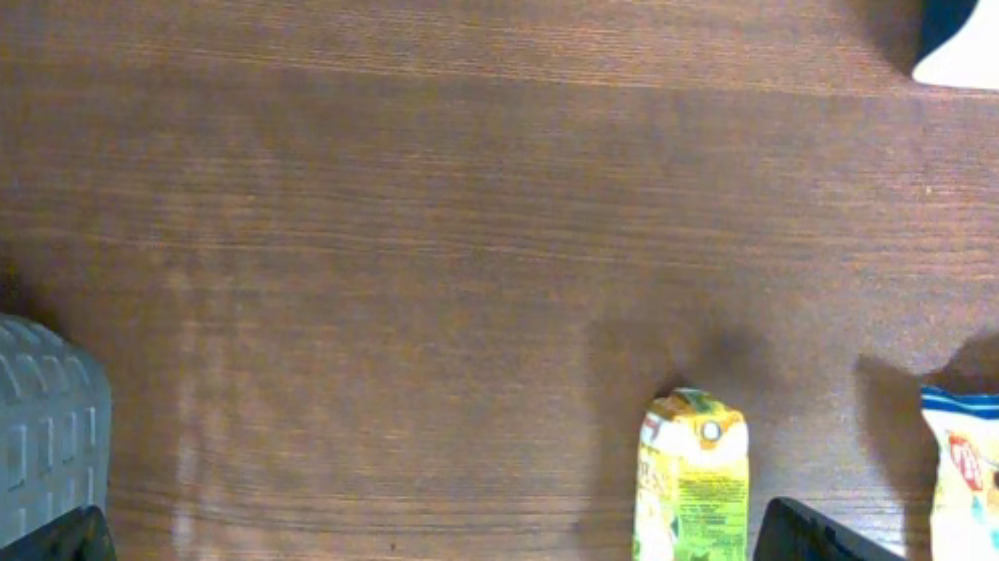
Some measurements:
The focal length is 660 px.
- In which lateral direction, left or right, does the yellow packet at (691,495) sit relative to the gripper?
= right
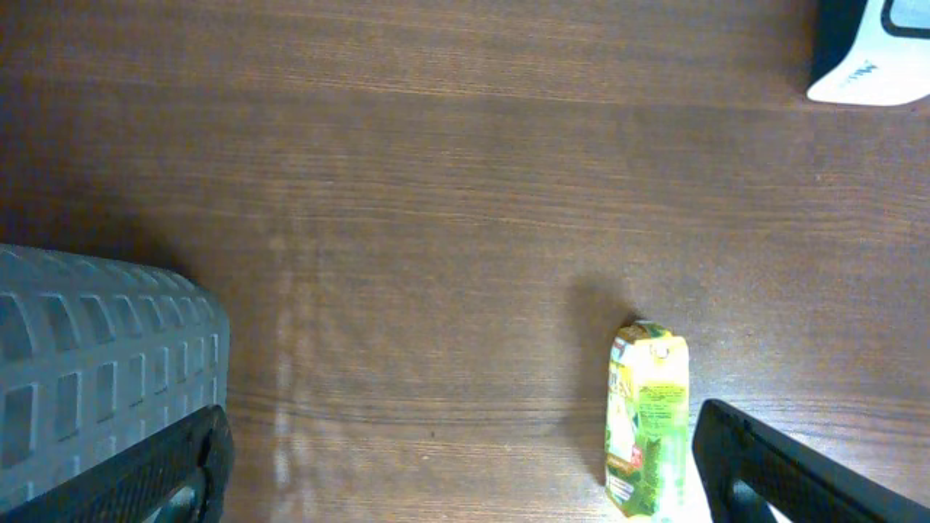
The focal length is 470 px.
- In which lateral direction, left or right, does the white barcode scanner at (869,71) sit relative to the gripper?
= right
